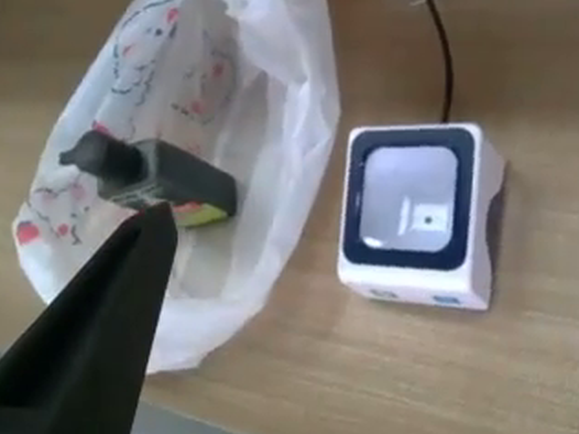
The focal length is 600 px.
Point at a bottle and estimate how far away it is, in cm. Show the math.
Pixel: (151, 173)
Endpoints: (73, 149), (237, 207)
Size in the image = sqrt((237 - 73)^2 + (207 - 149)^2) = 174 px
True size ≈ 13.8 cm
Distance = focal length * true size / size in the image = 600 * 13.8 / 174 = 47.6 cm
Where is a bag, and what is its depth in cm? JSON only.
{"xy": [211, 72], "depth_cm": 54.3}
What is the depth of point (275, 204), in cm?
47.4
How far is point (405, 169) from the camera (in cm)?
38.9
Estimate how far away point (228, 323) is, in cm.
44.4
